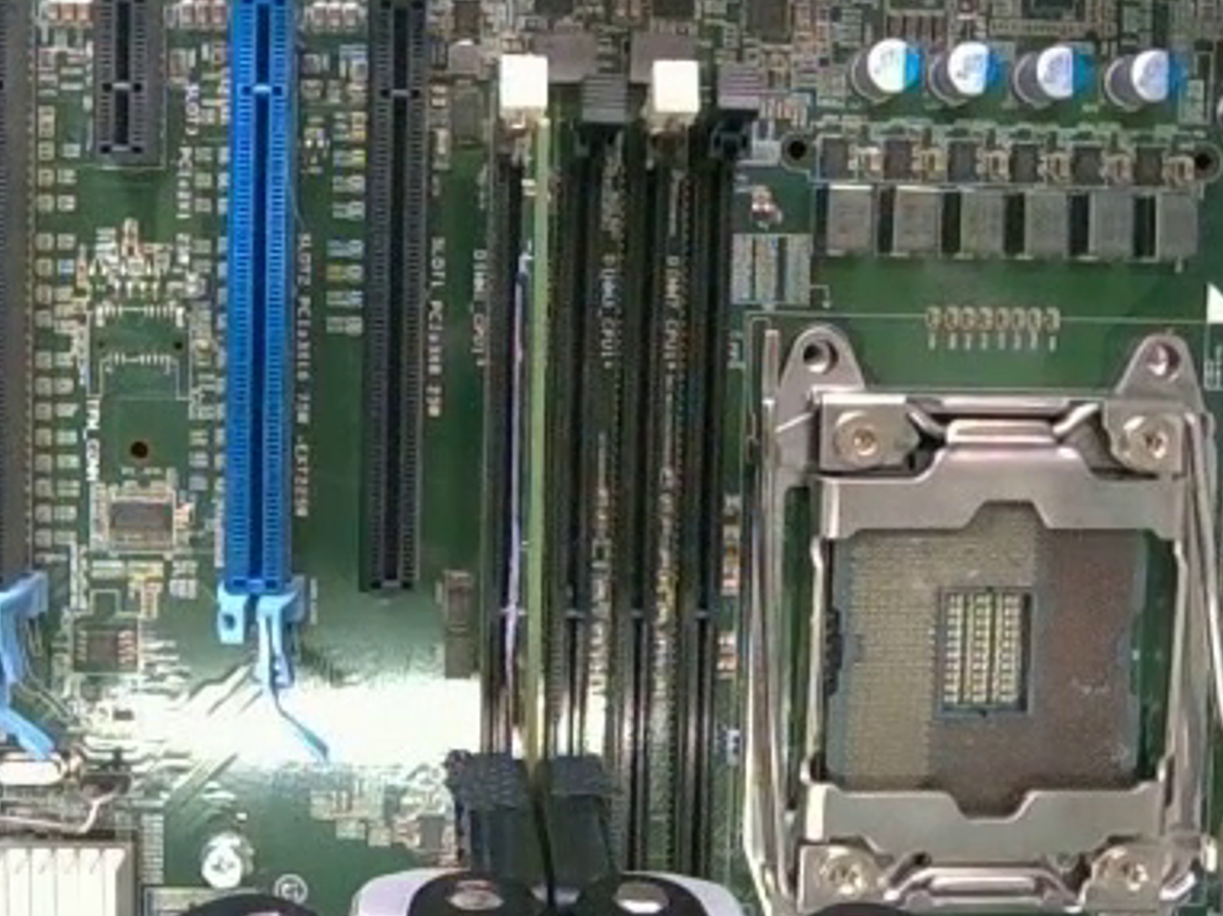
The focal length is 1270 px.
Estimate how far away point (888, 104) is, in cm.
20.1
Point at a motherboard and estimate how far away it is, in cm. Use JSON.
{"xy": [155, 347], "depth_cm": 19.9}
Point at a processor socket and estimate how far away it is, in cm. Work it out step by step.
Position in the image: (984, 635)
Edge pixels: (989, 907), (1004, 392)
Span in the image = √((1004 − 989)² + (907 − 392)²) = 515 px
Real span ≈ 8.4 cm
Distance = focal length × real span ÷ span in the image = 1270 × 8.4 ÷ 515 = 20.7 cm
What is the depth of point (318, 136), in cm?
19.8
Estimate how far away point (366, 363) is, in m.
0.199
